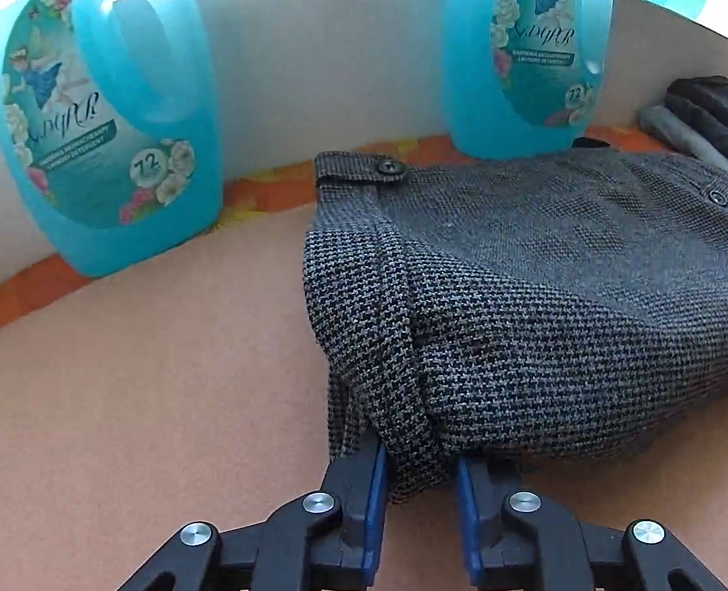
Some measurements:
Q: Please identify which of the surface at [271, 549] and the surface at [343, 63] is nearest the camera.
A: surface at [271, 549]
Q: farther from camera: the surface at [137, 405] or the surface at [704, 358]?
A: surface at [137, 405]
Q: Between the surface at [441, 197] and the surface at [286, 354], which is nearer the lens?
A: surface at [286, 354]
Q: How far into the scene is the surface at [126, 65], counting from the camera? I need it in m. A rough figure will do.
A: 0.19
